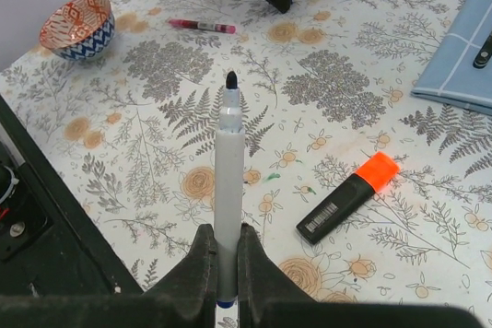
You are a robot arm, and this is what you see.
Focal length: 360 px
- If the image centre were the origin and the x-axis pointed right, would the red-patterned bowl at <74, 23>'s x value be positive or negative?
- Negative.
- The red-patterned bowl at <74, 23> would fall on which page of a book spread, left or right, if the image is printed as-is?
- Left.
